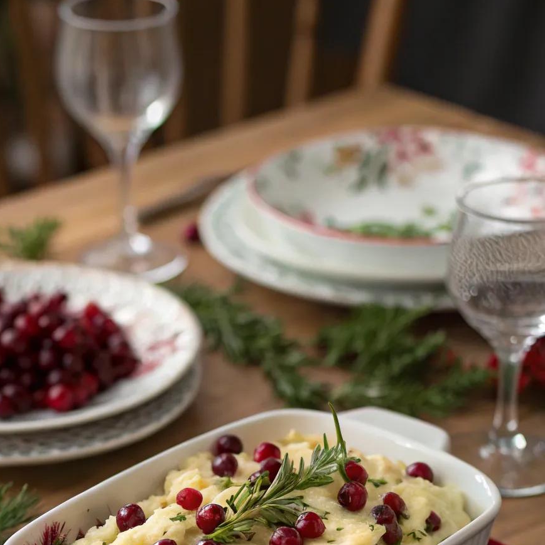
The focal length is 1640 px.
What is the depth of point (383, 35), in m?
1.452
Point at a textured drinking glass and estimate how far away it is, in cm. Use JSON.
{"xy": [123, 100], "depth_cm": 107.7}
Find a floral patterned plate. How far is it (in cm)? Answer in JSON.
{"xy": [377, 198], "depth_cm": 117.6}
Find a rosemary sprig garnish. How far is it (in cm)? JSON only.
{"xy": [282, 491], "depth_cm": 72.2}
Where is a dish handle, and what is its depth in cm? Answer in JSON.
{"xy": [402, 427], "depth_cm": 83.3}
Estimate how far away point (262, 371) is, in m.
0.987
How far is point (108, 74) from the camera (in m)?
1.068
